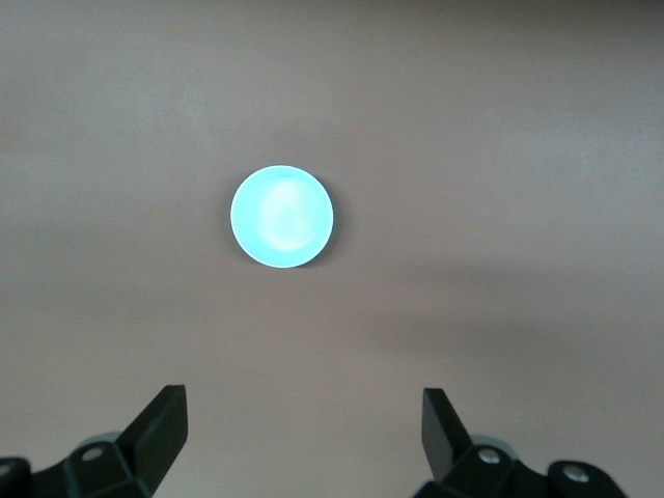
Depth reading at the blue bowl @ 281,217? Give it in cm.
50.5cm
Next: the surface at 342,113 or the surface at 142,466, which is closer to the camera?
the surface at 142,466
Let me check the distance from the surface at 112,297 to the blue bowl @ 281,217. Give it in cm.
25.4cm
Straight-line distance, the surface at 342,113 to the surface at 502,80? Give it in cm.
19.4cm
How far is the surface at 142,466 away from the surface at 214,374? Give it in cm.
45.8cm
